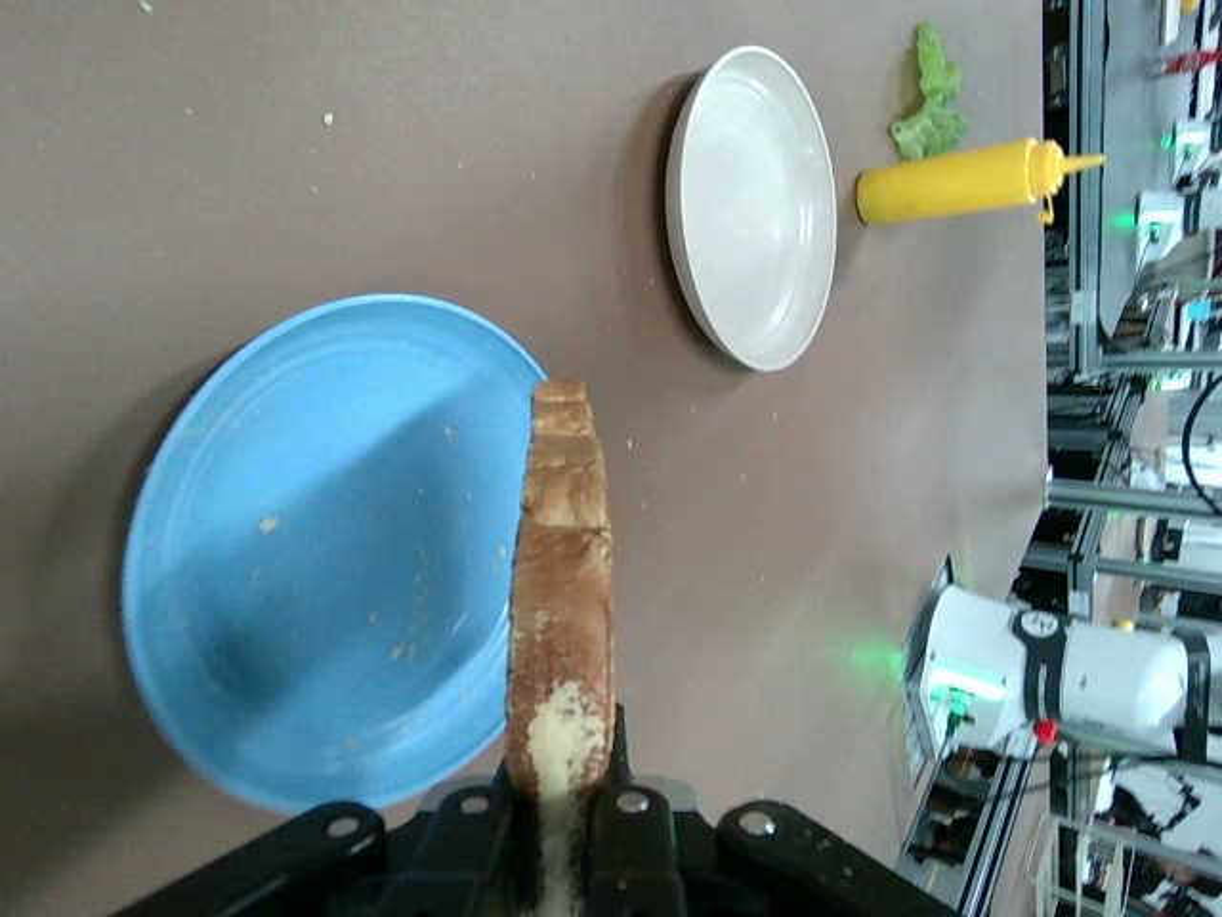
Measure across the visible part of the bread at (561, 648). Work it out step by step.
Physical size ~ 1.7 cm
Endpoints: (510, 648), (611, 648)
Size in the image = 611 - 510 = 101 px
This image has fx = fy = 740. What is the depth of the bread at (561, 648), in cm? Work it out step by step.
Depth = focal length * physical size / size in the image = 740 * 1.7 / 101 = 12.5 cm
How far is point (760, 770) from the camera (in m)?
0.608
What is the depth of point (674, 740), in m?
0.504
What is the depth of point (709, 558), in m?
0.518
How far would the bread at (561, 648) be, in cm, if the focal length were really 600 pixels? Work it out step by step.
Depth = focal length * physical size / size in the image = 600 * 1.7 / 101 = 10.1 cm
